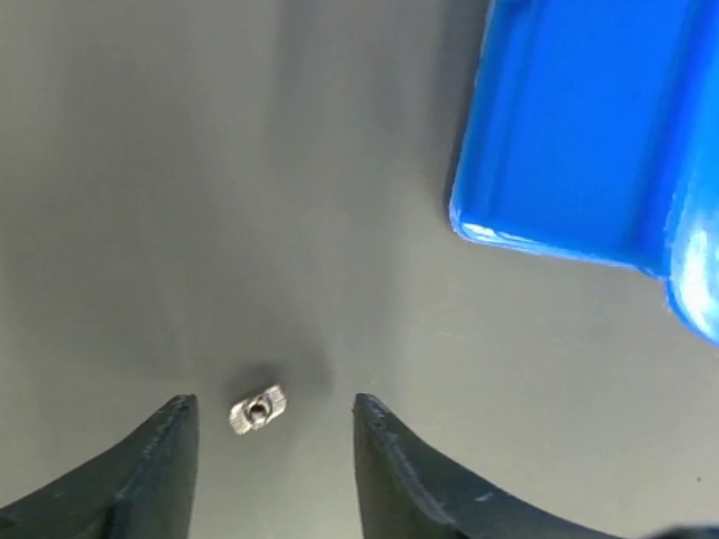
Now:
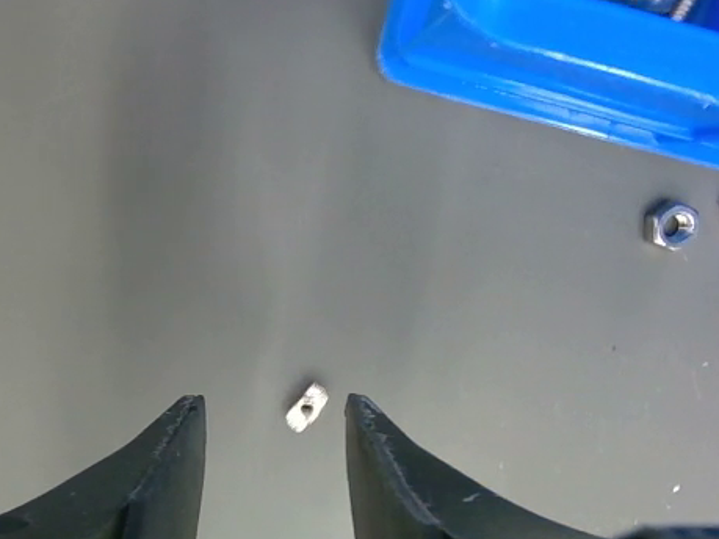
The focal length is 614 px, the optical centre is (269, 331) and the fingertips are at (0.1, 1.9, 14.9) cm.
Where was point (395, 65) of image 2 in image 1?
[475, 225]
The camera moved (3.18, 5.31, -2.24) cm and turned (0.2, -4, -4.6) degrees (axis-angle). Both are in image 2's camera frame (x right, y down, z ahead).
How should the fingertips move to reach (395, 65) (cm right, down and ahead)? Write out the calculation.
Match in image 1: (475, 225)
Lens distortion: small
Without the rotation = (475, 225) rotated by (-0.2, 4, 4.6) degrees = (532, 243)
Parallax in y = 243 - 65 = 178 px
Pixels from centre = 243 - 331 = -88 px
Depth = (focal length * move down - pixels from centre * move ahead) / parallax = (614 * 5.31 - (-88) * (-2.24)) / 178 = (3260.34 - 197.12) / 178 = 3063.22 / 178 = 17.2 cm
Right of the camera = (x - centre x) * depth / focal length = (395 - 269) * 17.2 / 614 = 3.5 cm
Down from the camera = (y - centre y) * depth / focal length = (65 - 331) * 17.2 / 614 = -7.5 cm
From the fingertips = (right, down, depth) - fingertips = (3.5, -7.5, 17.2) - (0.1, 1.9, 14.9) = (3.4, -9.4, 2.3) cm
Is that point where the fingertips would close? no
